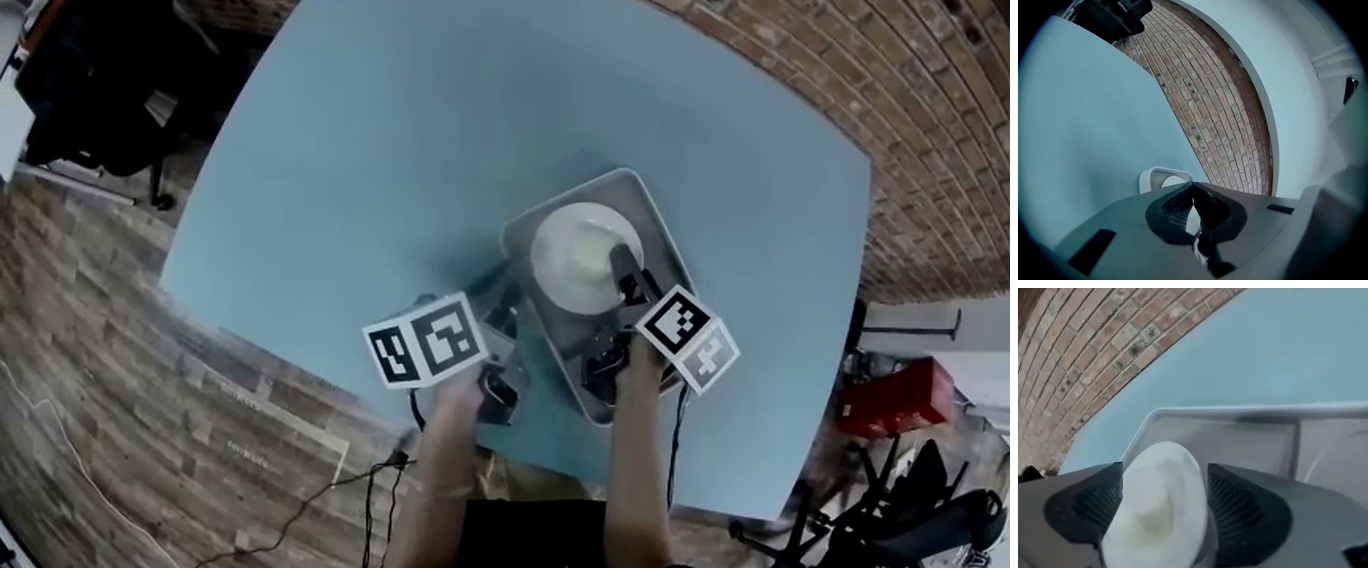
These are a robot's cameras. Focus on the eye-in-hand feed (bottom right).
Question: Can you tell me which is farther away, the spot at pixel x=1173, y=413 or the spot at pixel x=1044, y=328?
Answer: the spot at pixel x=1044, y=328

Question: camera to the spot at pixel x=1238, y=368 distance pls
Answer: approx. 214 mm

Question: Give an estimate of the distance between the spot at pixel x=1044, y=328 and the spot at pixel x=1238, y=368.
Answer: approx. 731 mm

Question: Verify: the spot at pixel x=1164, y=479 has smaller depth from the camera than the spot at pixel x=1183, y=435. True or false?
Answer: true

Question: how far the spot at pixel x=1164, y=479 from the spot at pixel x=1095, y=442
Answer: approx. 379 mm

Question: please estimate depth for the spot at pixel x=1095, y=442
Answer: approx. 401 mm

Question: What is the distance between the camera and the spot at pixel x=1186, y=290?
Answer: approx. 352 mm

